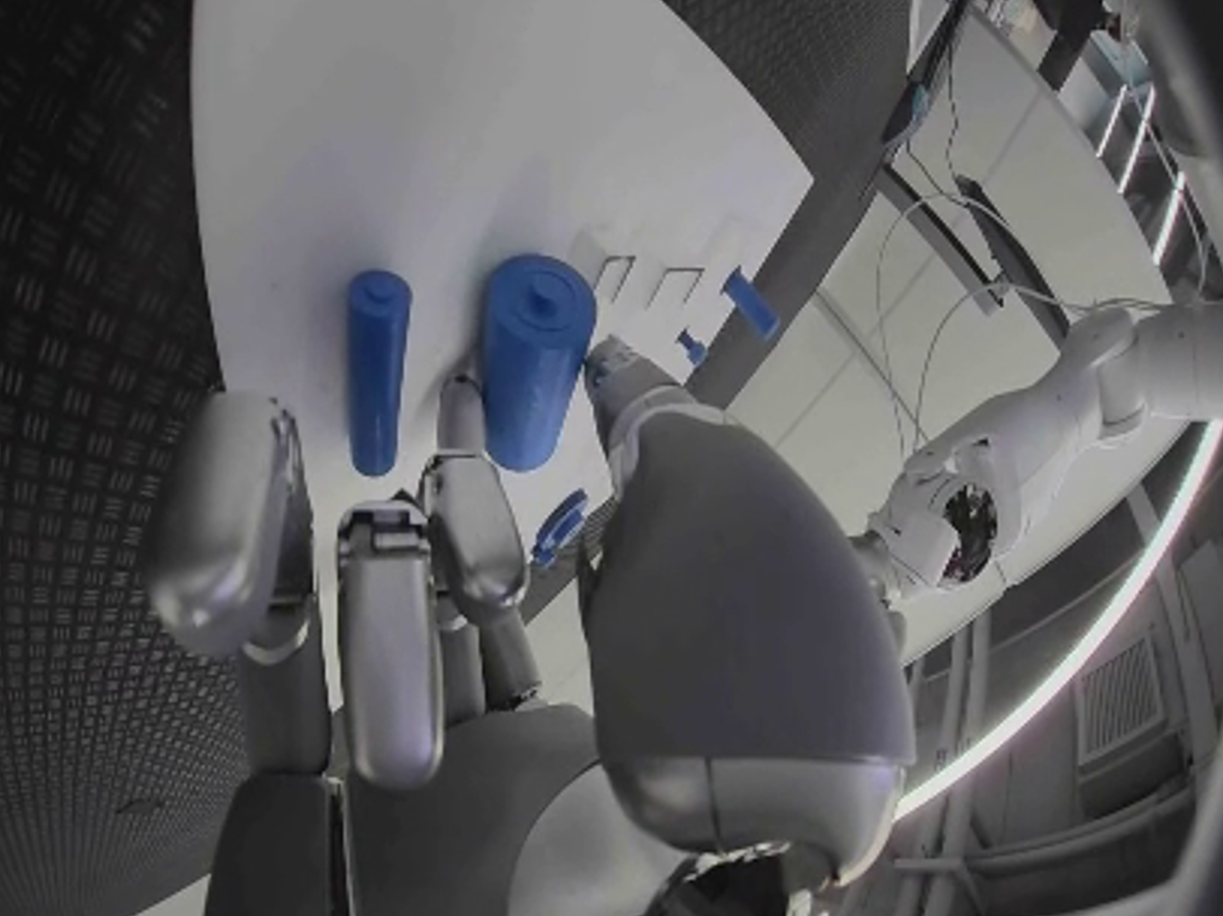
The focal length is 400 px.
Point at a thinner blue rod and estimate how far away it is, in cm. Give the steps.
Position in the image: (378, 372)
Endpoints: (379, 272), (379, 474)
Size in pixels = 474 - 272 = 202 px
True size ~ 4.7 cm
Depth = focal length * true size / size in pixels = 400 * 4.7 / 202 = 9.3 cm
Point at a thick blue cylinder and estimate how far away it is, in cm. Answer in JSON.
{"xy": [531, 357], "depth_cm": 11.1}
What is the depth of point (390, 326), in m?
0.081
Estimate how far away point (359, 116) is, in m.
0.061
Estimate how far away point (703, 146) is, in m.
0.141
